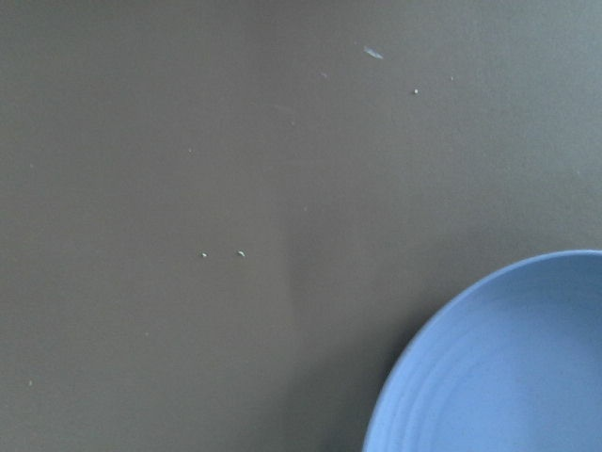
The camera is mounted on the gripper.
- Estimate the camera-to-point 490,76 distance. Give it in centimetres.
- ~23.4 centimeters
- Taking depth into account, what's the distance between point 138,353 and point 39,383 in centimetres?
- ~4.5 centimeters
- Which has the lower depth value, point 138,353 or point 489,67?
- Point 138,353
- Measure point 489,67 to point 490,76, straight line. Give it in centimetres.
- ~0.5 centimeters
